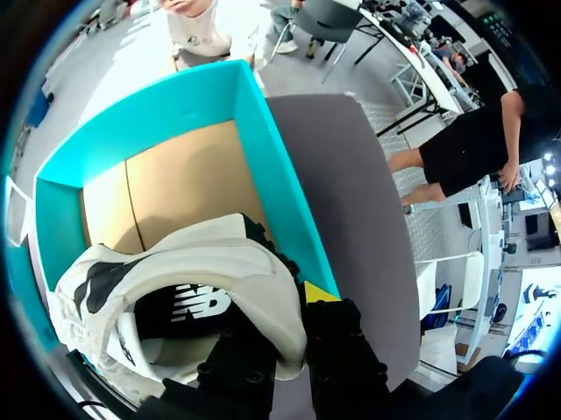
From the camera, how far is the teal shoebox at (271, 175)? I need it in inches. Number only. 7.8
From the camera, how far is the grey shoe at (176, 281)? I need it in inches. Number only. 2.6
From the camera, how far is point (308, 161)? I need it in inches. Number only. 13.0
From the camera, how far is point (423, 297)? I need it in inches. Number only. 36.4
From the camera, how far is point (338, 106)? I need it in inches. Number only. 14.6
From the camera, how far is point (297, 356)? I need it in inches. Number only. 2.5
